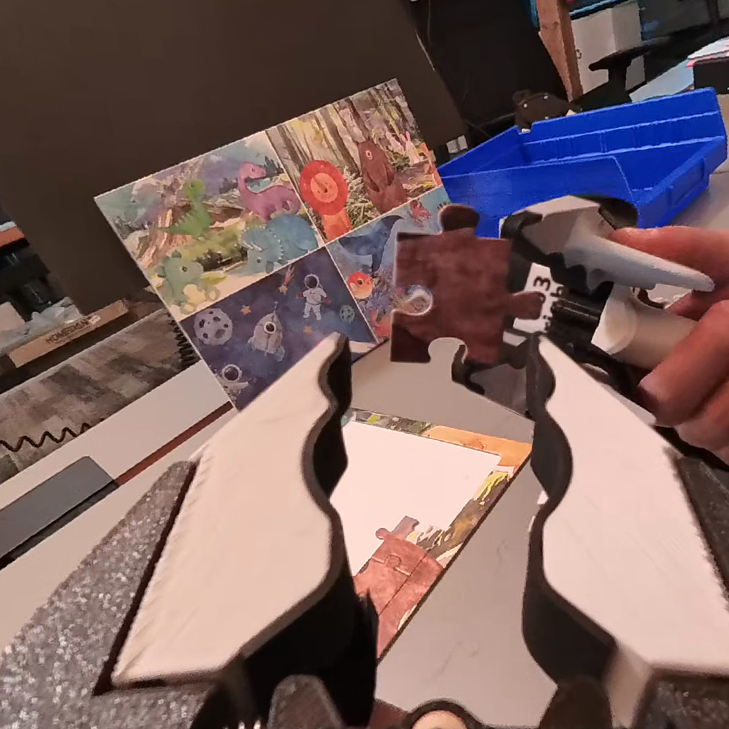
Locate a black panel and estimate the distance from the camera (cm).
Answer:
(115, 94), 52.1 cm

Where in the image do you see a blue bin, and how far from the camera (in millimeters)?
(592,166), 486 millimeters

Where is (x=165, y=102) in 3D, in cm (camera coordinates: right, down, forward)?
(-16.8, -23.1, 53.1)

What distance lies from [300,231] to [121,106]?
17.8cm

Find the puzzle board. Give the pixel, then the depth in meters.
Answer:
[416,474], 0.362 meters

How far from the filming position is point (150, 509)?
87mm

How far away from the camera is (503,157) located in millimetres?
761

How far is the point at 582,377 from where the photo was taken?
0.11 metres

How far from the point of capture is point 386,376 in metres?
0.50

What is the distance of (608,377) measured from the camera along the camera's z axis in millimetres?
219

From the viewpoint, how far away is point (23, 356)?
144.00 inches

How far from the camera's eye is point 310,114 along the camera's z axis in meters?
0.53

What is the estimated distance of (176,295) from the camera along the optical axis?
0.49m

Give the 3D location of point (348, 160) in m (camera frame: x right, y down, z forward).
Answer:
(-0.008, -0.195, 0.544)
